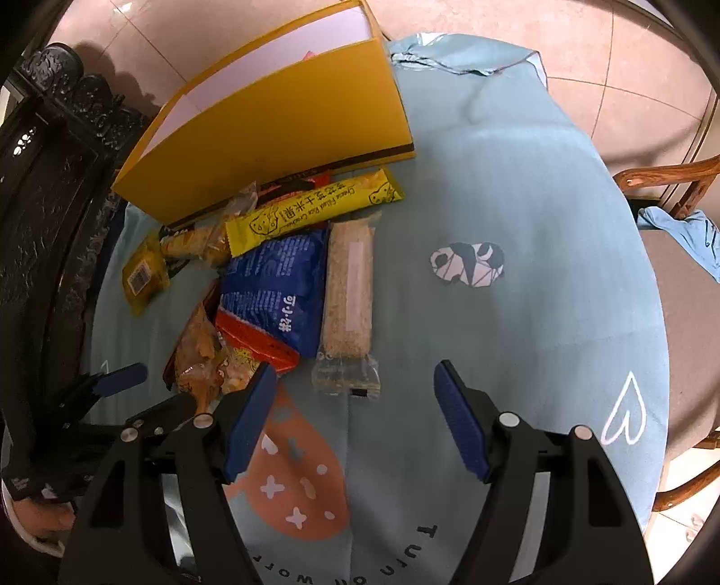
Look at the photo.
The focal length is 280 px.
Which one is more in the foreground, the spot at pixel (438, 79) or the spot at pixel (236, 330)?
Going with the spot at pixel (236, 330).
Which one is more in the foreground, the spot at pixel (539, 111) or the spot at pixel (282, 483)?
Going with the spot at pixel (282, 483).
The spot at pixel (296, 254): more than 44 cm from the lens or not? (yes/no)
no
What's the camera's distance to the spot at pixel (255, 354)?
About 17.4 cm.
